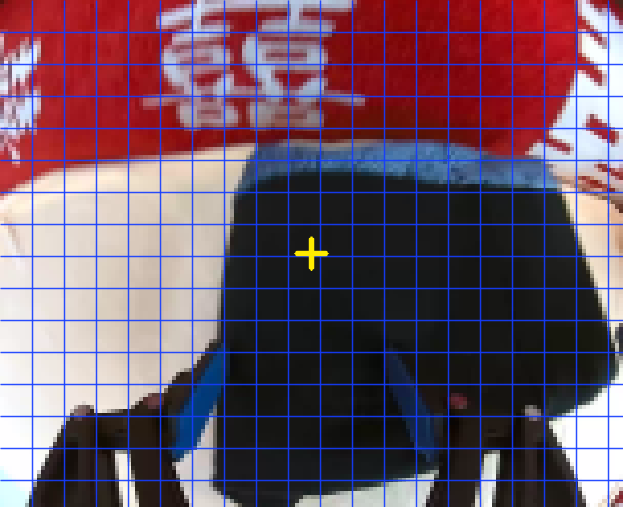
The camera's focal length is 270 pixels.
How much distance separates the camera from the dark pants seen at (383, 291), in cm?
roughly 12.8 centimetres
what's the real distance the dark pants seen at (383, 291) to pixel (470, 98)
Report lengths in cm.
roughly 19.4 centimetres
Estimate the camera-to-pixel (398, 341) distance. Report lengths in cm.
roughly 11.7 centimetres
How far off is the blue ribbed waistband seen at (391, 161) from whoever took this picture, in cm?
roughly 15.8 centimetres
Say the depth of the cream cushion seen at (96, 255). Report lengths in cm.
roughly 20.9 centimetres
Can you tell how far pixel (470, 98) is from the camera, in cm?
roughly 17.9 centimetres
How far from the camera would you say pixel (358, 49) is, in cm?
roughly 16.0 centimetres
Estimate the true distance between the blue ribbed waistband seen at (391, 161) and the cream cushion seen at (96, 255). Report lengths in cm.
roughly 27.6 centimetres
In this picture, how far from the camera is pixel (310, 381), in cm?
roughly 10.8 centimetres
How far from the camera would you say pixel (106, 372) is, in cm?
roughly 17.2 centimetres
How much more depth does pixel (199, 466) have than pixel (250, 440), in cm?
roughly 7.1 centimetres
